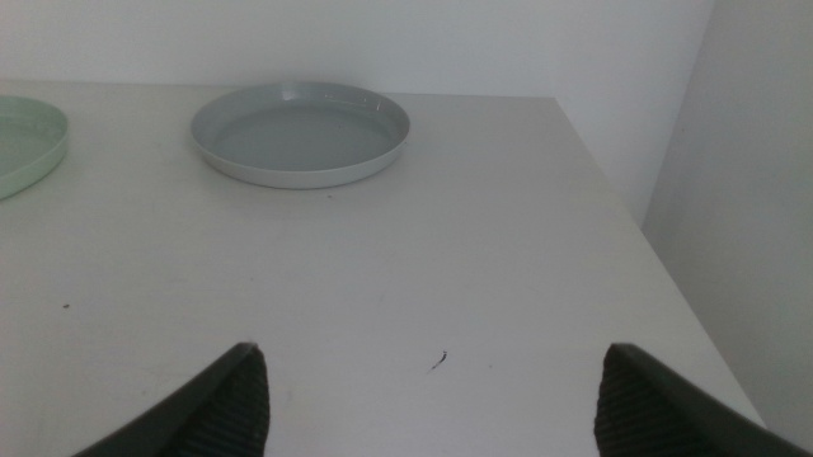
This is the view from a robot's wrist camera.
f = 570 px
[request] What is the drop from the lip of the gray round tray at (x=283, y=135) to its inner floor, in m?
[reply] 0.018
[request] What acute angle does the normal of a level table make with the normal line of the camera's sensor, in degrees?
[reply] 55
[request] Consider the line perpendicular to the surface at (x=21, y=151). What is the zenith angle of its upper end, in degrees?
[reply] 1
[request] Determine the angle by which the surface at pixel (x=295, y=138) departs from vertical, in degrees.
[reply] 89
